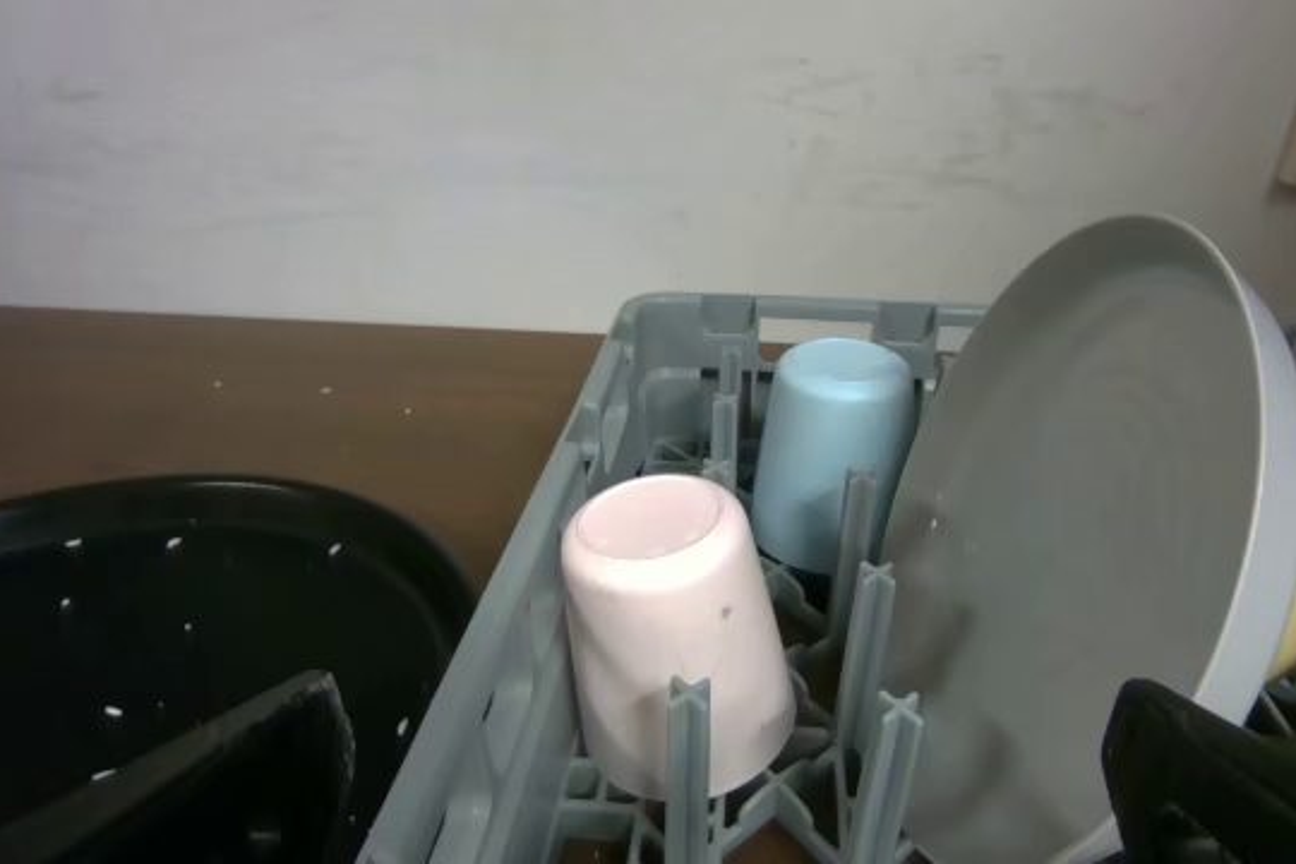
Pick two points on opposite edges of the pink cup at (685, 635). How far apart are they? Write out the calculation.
True size: about 6.4 cm
Edges: (572, 651), (774, 624)
Size in the image = sqrt((774 - 572)^2 + (651 - 624)^2) = 204 px
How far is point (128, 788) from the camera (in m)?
0.064
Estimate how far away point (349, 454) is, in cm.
46.9
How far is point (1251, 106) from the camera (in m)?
0.520
